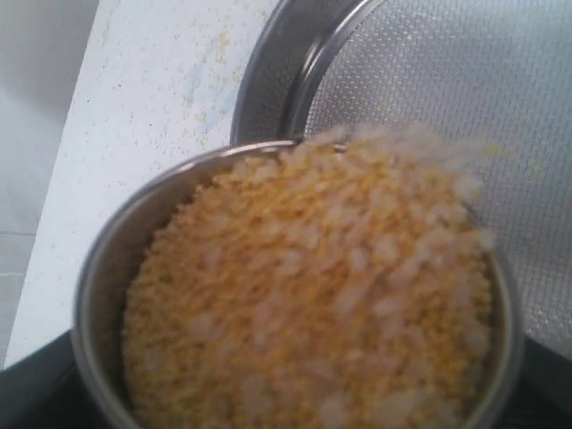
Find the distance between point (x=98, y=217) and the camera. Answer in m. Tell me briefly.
From the viewpoint of this photo, point (x=98, y=217) is 0.380 metres away.
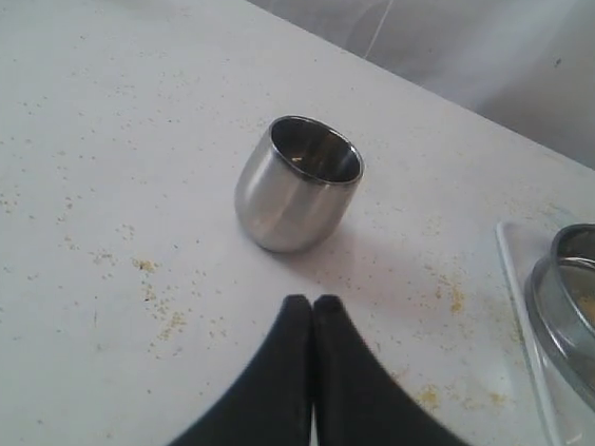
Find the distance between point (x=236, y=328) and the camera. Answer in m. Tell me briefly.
From the viewpoint of this photo, point (x=236, y=328) is 0.304 metres away.
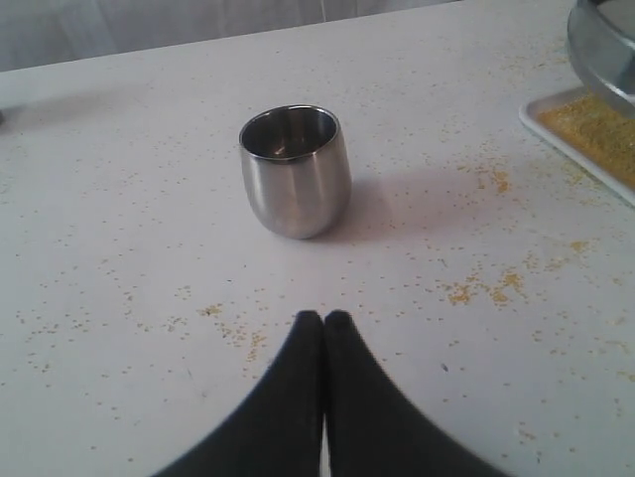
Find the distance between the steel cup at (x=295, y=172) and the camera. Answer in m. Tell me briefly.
From the viewpoint of this photo, the steel cup at (x=295, y=172) is 0.305 metres away.
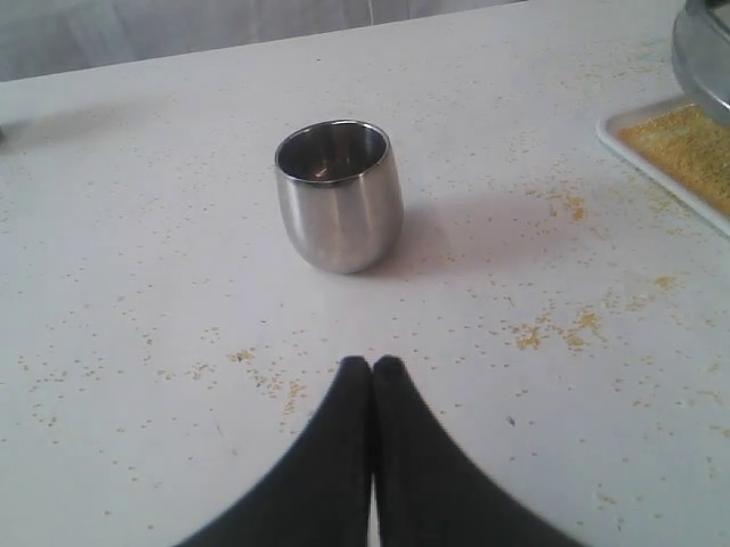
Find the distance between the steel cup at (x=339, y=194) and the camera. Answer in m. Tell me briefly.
From the viewpoint of this photo, the steel cup at (x=339, y=194) is 0.304 metres away.
